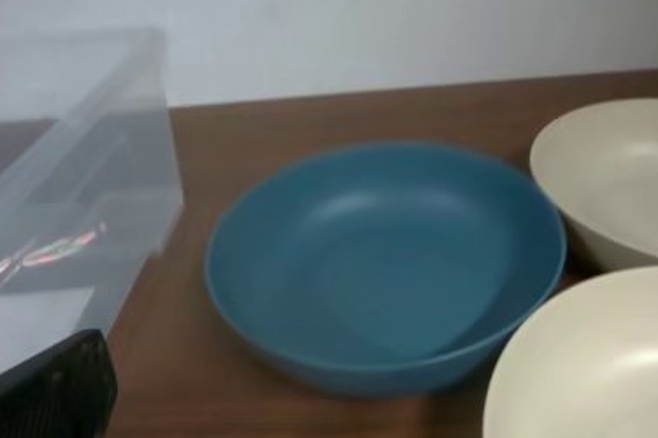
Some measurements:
In the pointing direction, the distance still to close between the jaws and the bowl at [386, 253] is 9.4 inches.
The distance from the fingertips to the container at [6, 197] is 8.3 inches.
